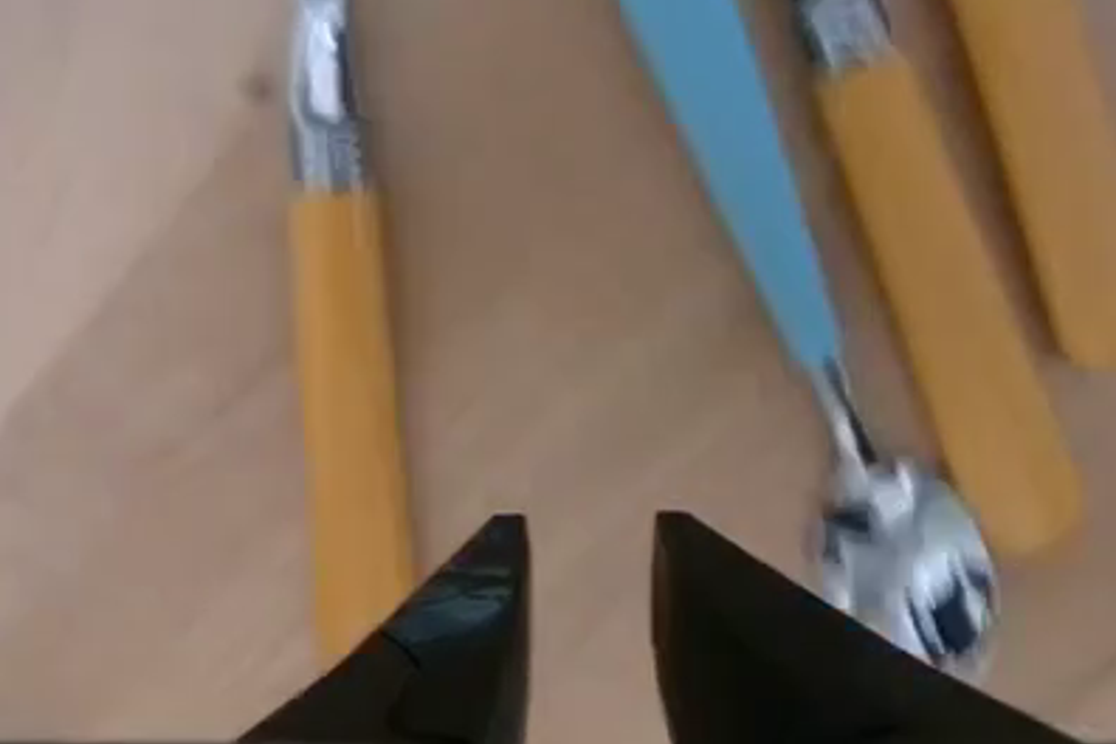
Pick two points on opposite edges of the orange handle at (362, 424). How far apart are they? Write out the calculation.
Physical span ≈ 1.5 cm
Opposite edges: (305, 428), (395, 422)
Apparent span = √((395 − 305)² + (428 − 422)²) = 90 px
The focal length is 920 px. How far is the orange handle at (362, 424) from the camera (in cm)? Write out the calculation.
Depth = focal length × physical span / apparent span = 920 × 1.5 / 90 = 15.3 cm
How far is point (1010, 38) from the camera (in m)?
0.126
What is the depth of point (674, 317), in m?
0.149
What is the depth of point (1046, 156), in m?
0.133
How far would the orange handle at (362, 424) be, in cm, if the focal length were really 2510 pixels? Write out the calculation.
Depth = focal length × physical span / apparent span = 2510 × 1.5 / 90 = 41.8 cm
